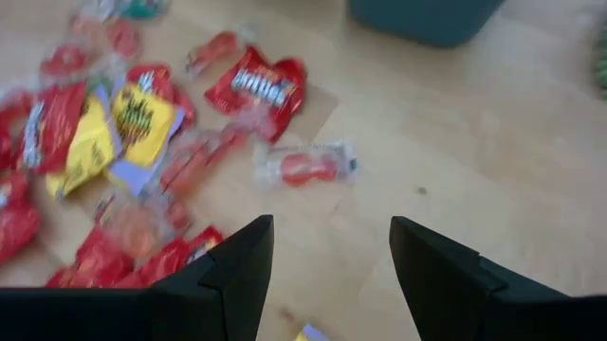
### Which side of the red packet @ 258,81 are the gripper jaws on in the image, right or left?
right

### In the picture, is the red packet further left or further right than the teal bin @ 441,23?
left

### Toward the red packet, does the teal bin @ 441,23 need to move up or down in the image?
down

